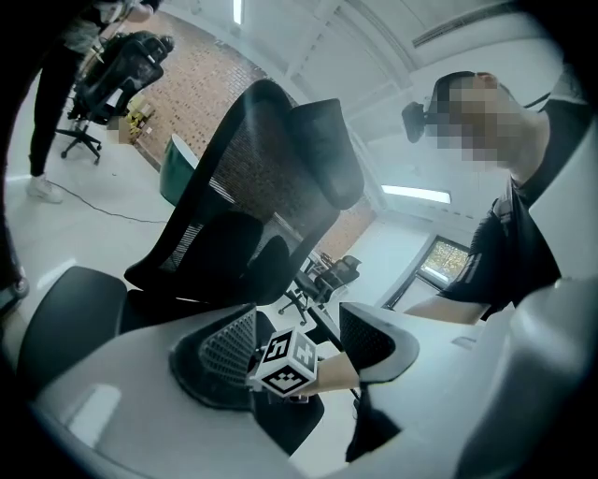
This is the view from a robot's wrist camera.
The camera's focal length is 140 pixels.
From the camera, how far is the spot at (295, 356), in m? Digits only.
0.167
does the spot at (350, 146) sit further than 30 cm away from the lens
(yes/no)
Yes
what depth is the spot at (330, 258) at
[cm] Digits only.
311.4
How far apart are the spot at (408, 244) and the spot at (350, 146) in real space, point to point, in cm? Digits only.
273.4
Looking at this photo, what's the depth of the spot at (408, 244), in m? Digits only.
2.303
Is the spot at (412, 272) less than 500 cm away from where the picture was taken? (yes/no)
Yes
